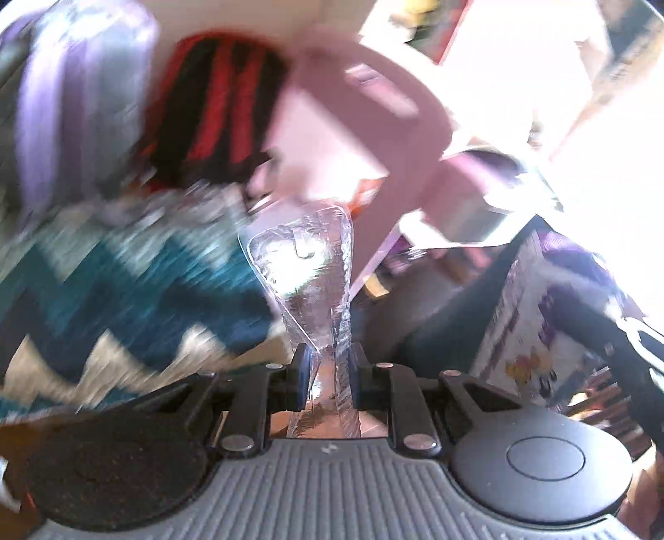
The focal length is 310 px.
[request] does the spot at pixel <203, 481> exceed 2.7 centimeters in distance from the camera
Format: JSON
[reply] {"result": true}
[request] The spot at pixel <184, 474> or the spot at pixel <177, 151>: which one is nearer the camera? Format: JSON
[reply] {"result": "spot at pixel <184, 474>"}
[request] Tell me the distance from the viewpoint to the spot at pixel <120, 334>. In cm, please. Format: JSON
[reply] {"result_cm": 38.2}
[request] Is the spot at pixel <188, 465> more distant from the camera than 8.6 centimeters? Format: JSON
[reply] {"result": false}
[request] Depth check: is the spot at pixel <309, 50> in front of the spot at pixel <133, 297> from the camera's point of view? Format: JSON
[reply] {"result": false}
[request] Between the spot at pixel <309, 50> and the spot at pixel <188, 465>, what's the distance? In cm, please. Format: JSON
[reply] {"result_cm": 71.1}
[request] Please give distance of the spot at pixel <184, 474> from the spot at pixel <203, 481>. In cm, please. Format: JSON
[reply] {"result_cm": 0.4}
